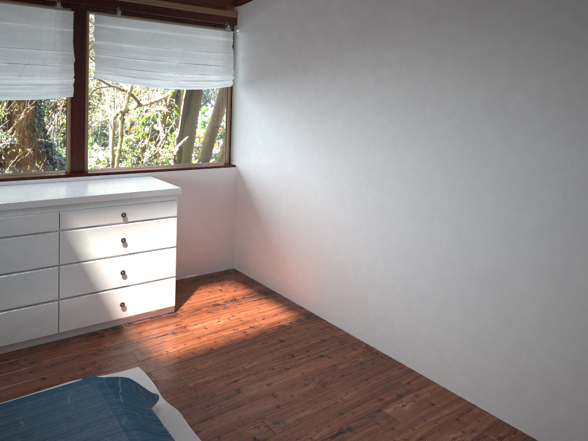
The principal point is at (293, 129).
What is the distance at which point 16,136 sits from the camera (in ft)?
11.3

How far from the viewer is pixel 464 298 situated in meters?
2.59

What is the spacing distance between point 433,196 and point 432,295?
0.55 metres

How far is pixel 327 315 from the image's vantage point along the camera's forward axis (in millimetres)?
3454

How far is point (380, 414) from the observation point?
2439mm

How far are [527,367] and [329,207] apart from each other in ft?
4.90

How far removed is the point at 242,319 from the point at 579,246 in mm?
2184

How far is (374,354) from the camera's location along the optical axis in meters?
3.02

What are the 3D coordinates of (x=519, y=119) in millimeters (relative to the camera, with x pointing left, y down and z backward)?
(-1056, -46, -2347)

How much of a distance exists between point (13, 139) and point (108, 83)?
75 centimetres

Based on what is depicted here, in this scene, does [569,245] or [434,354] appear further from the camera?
[434,354]

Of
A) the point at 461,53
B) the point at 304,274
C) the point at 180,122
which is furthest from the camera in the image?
the point at 180,122

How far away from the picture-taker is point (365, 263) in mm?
3155

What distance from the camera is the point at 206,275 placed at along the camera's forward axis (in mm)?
4254

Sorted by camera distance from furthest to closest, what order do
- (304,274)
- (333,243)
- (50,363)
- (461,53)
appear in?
1. (304,274)
2. (333,243)
3. (50,363)
4. (461,53)

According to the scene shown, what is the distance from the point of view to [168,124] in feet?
13.5

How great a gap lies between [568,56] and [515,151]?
1.59ft

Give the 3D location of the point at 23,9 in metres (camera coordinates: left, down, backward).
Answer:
(1.81, -0.80, -3.36)

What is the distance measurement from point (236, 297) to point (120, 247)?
1.03 m

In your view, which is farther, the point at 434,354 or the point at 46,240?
the point at 46,240

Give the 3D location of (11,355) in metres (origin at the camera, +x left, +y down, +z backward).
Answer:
(1.61, 1.29, -2.87)

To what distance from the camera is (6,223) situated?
2.81 meters

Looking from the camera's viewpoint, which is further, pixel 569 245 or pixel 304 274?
pixel 304 274
